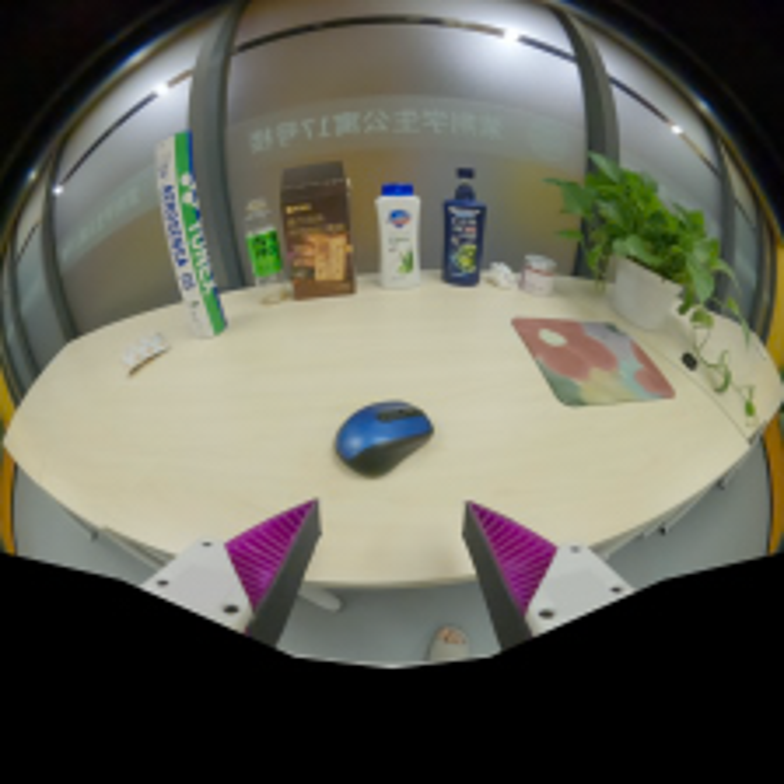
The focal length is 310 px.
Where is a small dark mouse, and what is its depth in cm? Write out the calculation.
Pixel: (372, 439)
Edges: (350, 466), (410, 406)
Size in the image = √((410 − 350)² + (466 − 406)²) = 85 px
Real size ≈ 7.6 cm
Distance = focal length × real size ÷ size in the image = 310 × 7.6 ÷ 85 = 27.7 cm
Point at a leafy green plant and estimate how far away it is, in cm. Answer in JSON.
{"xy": [621, 211], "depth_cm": 34.0}
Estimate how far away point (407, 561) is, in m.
0.203
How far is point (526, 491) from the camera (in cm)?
24.1
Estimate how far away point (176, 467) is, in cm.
26.5
